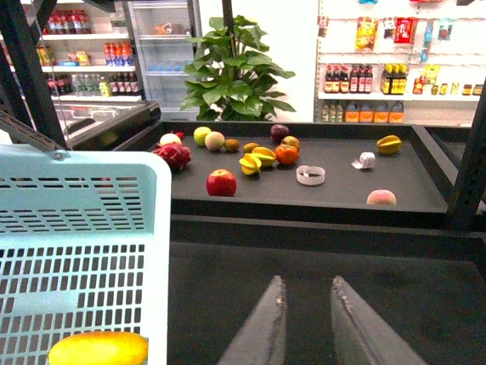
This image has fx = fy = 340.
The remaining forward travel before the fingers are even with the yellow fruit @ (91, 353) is 18.3 centimetres.
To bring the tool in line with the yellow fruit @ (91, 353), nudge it left.
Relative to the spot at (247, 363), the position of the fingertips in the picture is higher.
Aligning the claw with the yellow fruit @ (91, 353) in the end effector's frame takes 22.4 centimetres left and 28.0 centimetres down.
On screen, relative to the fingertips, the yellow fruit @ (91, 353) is lower.
